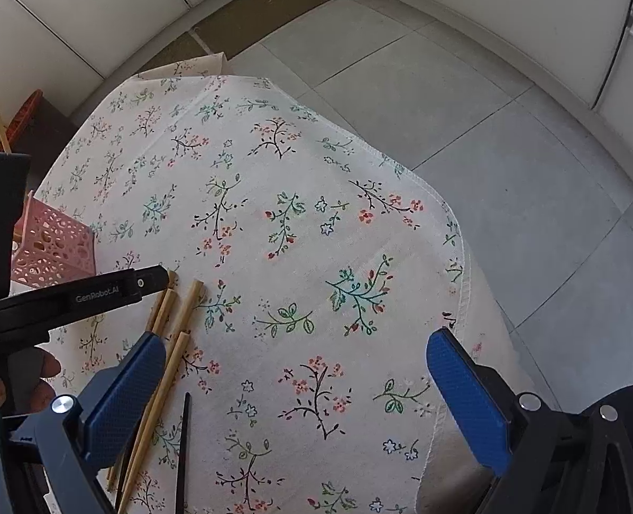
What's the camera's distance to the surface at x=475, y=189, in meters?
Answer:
roughly 0.472 m
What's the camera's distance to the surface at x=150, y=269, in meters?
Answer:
roughly 0.211 m
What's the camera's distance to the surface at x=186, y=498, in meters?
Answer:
roughly 0.201 m
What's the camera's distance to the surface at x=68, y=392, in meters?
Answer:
roughly 0.273 m
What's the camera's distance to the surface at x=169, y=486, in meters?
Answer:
roughly 0.209 m
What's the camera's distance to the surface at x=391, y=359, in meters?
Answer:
roughly 0.194 m
